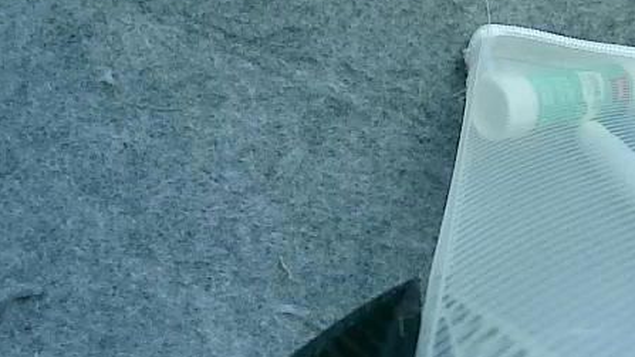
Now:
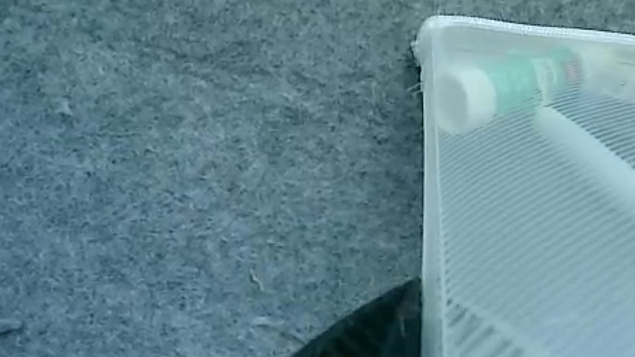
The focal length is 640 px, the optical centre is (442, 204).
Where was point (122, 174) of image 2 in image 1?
[159, 148]
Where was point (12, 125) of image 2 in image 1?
[51, 89]
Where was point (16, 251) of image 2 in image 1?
[43, 216]
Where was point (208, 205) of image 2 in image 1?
[243, 188]
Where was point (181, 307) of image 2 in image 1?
[206, 288]
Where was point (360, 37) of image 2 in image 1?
[411, 35]
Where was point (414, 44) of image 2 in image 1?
[465, 51]
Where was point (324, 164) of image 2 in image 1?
[364, 158]
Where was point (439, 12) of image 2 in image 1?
[493, 19]
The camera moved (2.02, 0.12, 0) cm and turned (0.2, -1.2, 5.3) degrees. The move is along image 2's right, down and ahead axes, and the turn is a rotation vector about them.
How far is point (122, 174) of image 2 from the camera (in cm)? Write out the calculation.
In image 1: (159, 148)
Lens distortion: small
With the camera's turn undone = (159, 148) rotated by (-0.2, 1.2, -5.3) degrees = (171, 176)
Disparity in x = 171 - 122 = 49 px
Pixels from centre = 171 - 442 = -271 px
Depth = (focal length * move right - pixels from centre * move ahead) / disparity = (640 * 2.02 - (-271) * 0) / 49 = (1292.8 - 0) / 49 = 1292.8 / 49 = 26.4 cm
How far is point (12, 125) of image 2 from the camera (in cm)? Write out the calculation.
In image 1: (51, 89)
Lens distortion: small
With the camera's turn undone = (51, 89) rotated by (-0.2, 1.2, -5.3) degrees = (61, 128)
Disparity in x = 61 - 12 = 49 px
Pixels from centre = 61 - 442 = -381 px
Depth = (focal length * move right - pixels from centre * move ahead) / disparity = (640 * 2.02 - (-381) * 0) / 49 = (1292.8 - 0) / 49 = 1292.8 / 49 = 26.4 cm
